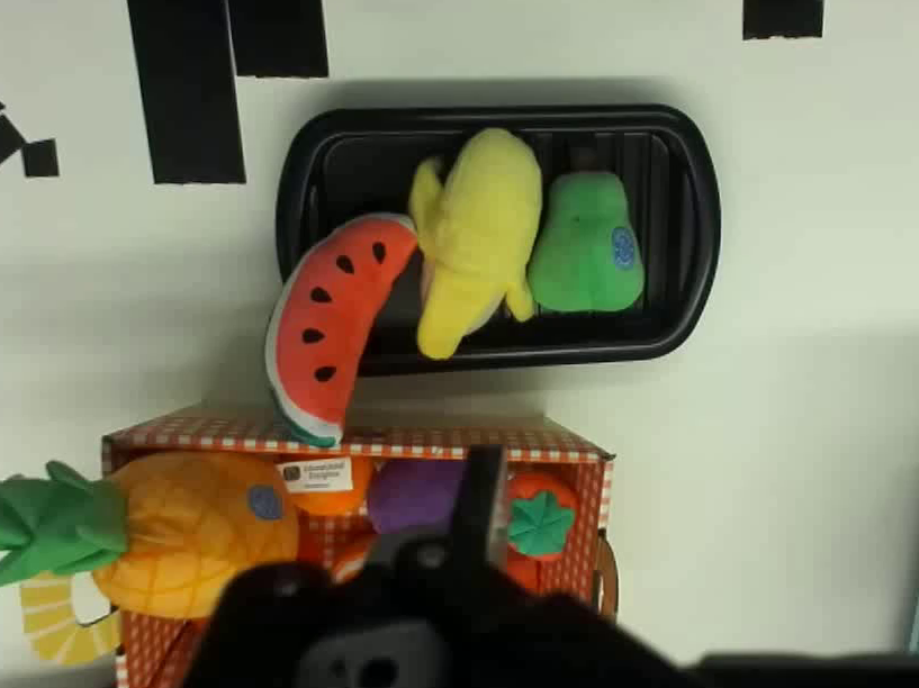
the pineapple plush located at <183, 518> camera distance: 38.2 centimeters.
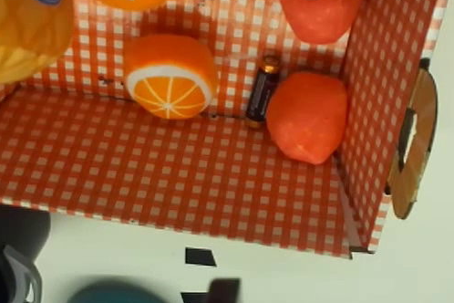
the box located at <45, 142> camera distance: 41.4 centimeters.
